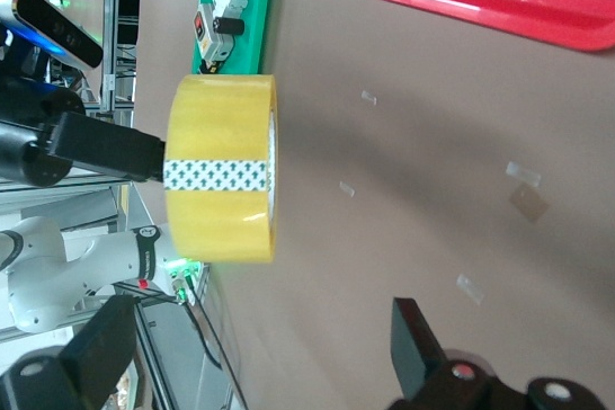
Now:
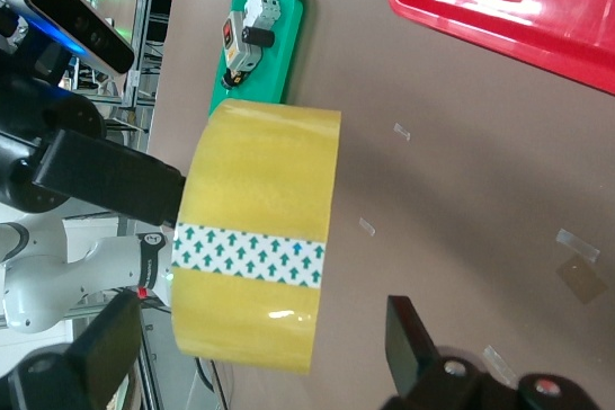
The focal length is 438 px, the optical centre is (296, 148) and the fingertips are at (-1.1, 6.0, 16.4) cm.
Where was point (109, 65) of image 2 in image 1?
[83, 61]
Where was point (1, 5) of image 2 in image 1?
out of view
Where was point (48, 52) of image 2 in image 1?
[30, 56]
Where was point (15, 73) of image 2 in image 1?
[7, 76]
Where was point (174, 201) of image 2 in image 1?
[157, 158]
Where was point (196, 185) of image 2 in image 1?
[174, 134]
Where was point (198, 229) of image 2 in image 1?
[180, 162]
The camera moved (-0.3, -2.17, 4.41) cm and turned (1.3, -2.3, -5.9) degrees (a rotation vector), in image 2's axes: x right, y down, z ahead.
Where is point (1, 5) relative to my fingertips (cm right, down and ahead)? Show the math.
In image 1: out of view, so can't triangulate
Depth ≈ 25.0 cm
Right of the camera ≈ -17.1 cm
Down from the camera ≈ -8.3 cm
Offset = (right, down, depth) − fingertips = (-17.1, -8.3, 25.0) − (-1.1, 6.0, 16.4) = (-16.0, -14.3, 8.6) cm
Between the fingers? no
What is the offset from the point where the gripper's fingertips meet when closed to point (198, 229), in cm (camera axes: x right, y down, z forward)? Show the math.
In image 1: (180, 162)
Lens distortion: small
Without the rotation = (180, 162) rotated by (-1.3, 2.3, 5.9) degrees = (197, 161)
Shift in y = 161 − 229 = -68 px
Pixels from centre = 161 − 148 = 13 px
Depth = (focal length × move down − pixels from centre × move ahead) / shift = (438 × (-2.17) − 13 × 4.41) / (-68) = (-950.46 − 57.33) / (-68) = -1007.79 / (-68) = 14.8 cm
Right of the camera = (x − centre x) × depth / focal length = (198 − 296) × 14.8 / 438 = -3.3 cm
Down from the camera = (y − centre y) × depth / focal length = (229 − 148) × 14.8 / 438 = 2.7 cm
Offset = (right, down, depth) − fingertips = (-3.3, 2.7, 14.8) − (-1.1, 6.0, 16.4) = (-2.2, -3.3, -1.6) cm
Between the fingers? no
